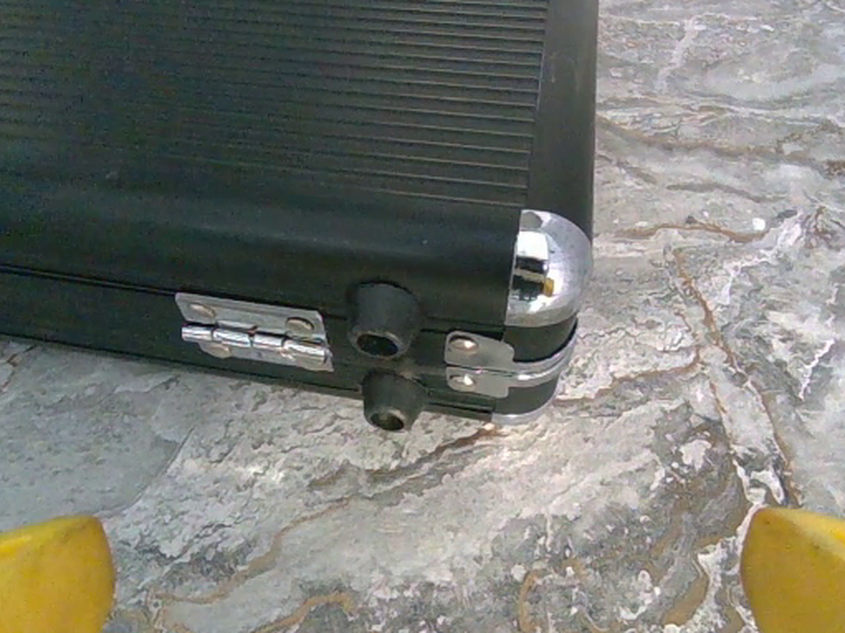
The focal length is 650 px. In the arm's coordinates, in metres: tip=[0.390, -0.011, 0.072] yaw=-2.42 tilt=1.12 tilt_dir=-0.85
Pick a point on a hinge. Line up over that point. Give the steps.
Hinge: pixel (255, 336)
Where the gripper would land: (433, 631)
Offset right in the picture ≈ -0.036 m
Offset up in the picture ≈ 0.050 m
Picture right, in the arm's axes = (cos(yaw), sin(yaw)) = (cos(-2.42), sin(-2.42)) = (-0.751, -0.661)
Picture up, in the arm's axes = (-sin(yaw), cos(yaw)) = (0.661, -0.751)
Move = offset right * picture right + offset up * picture up = -0.036 * (-0.751, -0.661) + 0.050 * (0.661, -0.751) = (0.060, -0.014) m
Target = tip + move = (0.390, -0.011) + (0.060, -0.014) = (0.450, -0.025) m
Distance to move = sqrt(0.060^2 + (-0.014)^2) = 0.062 m
Lined up before the move (within 0.02 m)? 0.062 >= 0.02, so no
